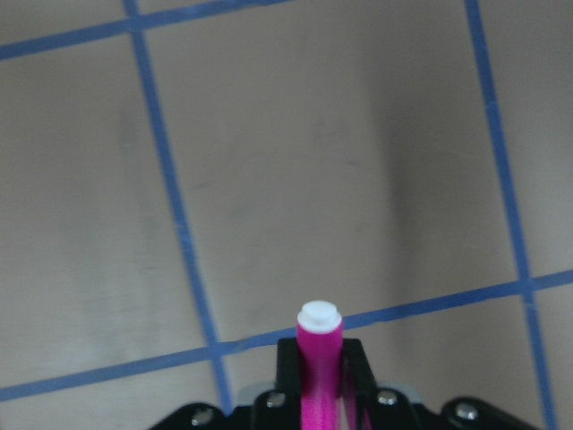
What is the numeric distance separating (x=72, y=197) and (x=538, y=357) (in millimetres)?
365

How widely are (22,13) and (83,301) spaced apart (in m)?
0.21

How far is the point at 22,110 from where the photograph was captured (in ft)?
0.96

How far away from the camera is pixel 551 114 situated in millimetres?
303

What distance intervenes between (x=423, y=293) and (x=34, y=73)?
1.053 feet

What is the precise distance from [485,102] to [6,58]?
34.2cm

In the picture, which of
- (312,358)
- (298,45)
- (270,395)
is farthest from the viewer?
(298,45)

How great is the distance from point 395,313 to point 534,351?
4.38 inches

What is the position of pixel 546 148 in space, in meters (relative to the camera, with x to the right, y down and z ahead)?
(0.189, -0.049, 0.304)

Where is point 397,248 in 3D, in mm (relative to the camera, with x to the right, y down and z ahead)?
(80, 25, 306)

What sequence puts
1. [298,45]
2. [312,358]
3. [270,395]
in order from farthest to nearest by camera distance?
[298,45]
[312,358]
[270,395]

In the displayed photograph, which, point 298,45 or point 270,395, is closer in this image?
point 270,395

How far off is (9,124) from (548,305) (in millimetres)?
415

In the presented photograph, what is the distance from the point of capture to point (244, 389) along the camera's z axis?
1.011 ft

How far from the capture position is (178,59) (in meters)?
0.29

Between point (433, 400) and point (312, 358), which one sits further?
point (433, 400)

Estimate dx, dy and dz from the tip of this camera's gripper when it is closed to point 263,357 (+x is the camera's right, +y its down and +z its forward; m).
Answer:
(-0.030, 0.048, 0.148)

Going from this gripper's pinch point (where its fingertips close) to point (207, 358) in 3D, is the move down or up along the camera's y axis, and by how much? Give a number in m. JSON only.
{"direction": "down", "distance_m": 0.048}

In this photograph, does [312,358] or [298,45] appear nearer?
[312,358]

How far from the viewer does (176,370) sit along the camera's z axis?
0.31m

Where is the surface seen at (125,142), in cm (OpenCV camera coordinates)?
(-11.6, -5.1, 29.6)

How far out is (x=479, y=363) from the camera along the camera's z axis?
313 millimetres

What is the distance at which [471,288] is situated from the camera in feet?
1.01

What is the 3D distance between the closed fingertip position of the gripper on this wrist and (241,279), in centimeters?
15.2

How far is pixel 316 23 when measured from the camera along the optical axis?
295 millimetres

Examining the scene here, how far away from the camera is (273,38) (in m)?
0.29

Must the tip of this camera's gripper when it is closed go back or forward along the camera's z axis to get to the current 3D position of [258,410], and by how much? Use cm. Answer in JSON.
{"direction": "back", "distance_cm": 5.1}
